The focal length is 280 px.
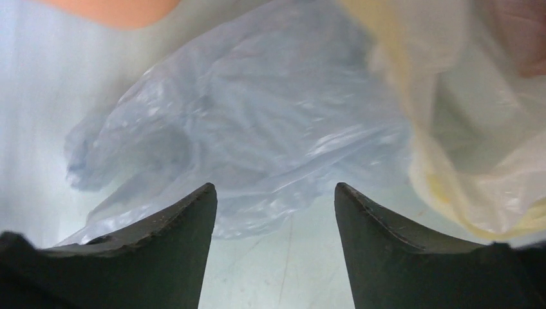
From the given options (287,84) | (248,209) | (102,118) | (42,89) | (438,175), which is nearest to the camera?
(438,175)

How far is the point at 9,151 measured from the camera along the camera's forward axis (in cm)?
50.3

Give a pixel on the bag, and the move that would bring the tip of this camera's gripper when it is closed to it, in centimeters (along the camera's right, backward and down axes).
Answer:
[257,123], offset (-1.8, -16.8, -5.3)

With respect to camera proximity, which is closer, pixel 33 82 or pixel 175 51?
pixel 175 51

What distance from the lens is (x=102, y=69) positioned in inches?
16.16

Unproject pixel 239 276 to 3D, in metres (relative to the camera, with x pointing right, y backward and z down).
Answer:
(-0.044, -0.336, 0.148)

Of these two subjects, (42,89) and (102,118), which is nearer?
(102,118)

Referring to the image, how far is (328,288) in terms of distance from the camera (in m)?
0.30

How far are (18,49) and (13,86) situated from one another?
65mm

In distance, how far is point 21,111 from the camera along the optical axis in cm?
48.5

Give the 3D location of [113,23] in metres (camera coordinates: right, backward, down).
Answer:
(-0.207, -0.352, -0.168)

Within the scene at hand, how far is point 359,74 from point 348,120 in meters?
0.05

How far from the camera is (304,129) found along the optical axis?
11.77 inches

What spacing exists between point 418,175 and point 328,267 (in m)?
0.14

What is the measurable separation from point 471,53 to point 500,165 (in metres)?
0.08

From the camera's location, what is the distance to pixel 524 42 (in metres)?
0.21

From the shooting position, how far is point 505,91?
19.6 centimetres

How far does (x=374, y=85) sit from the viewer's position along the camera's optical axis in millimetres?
267
